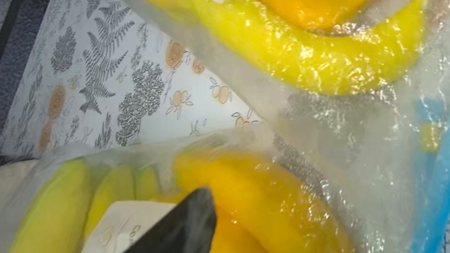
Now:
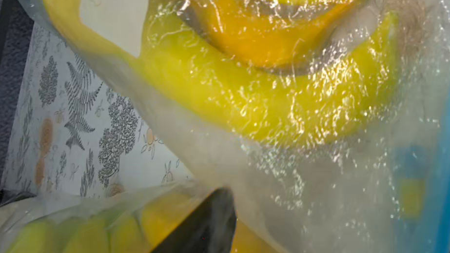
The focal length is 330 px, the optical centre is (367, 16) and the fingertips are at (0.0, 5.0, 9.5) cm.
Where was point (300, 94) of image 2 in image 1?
[343, 50]
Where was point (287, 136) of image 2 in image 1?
[330, 85]
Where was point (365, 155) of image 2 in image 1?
[394, 103]
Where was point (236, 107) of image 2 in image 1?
[290, 58]
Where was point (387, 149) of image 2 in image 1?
[412, 100]
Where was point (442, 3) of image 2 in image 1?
out of view
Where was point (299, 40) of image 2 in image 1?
[342, 9]
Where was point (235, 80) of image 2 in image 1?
[293, 33]
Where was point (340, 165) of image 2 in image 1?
[372, 111]
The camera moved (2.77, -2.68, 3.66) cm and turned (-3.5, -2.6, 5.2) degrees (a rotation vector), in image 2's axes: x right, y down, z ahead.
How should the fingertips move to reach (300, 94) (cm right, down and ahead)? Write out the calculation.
Match in image 1: (343, 50)
Lens distortion: small
Without the rotation = (343, 50) rotated by (3.5, 2.6, -5.2) degrees = (360, 31)
Disparity in y = 31 - 94 = -63 px
Pixels from centre = 31 - 16 = 15 px
Depth = (focal length · move down - pixels from centre · move ahead) / disparity = (330 · (-2.68) - 15 · 3.66) / (-63) = (-884.4 - 54.9) / (-63) = -939.3 / (-63) = 14.9 cm
Right of the camera ≈ -3.1 cm
Down from the camera ≈ 3.3 cm
From the fingertips = (right, down, depth) - fingertips = (-3.1, 3.3, 14.9) - (0.0, 5.0, 9.5) = (-3.1, -1.7, 5.4) cm
Would closing now pinch that exact spot? no
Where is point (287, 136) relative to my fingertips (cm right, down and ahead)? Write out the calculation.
Match in image 1: (330, 85)
Lens distortion: small
Without the rotation = (330, 85) rotated by (3.5, 2.6, -5.2) degrees = (351, 66)
Disparity in y = 66 - 136 = -70 px
Pixels from centre = 66 - 16 = 50 px
Depth = (focal length · move down - pixels from centre · move ahead) / disparity = (330 · (-2.68) - 50 · 3.66) / (-70) = (-884.4 - 183) / (-70) = -1067.4 / (-70) = 15.2 cm
Right of the camera ≈ -3.7 cm
Down from the camera ≈ 5.2 cm
From the fingertips = (right, down, depth) - fingertips = (-3.7, 5.2, 15.2) - (0.0, 5.0, 9.5) = (-3.7, 0.2, 5.7) cm
Would closing now pinch that exact spot? no
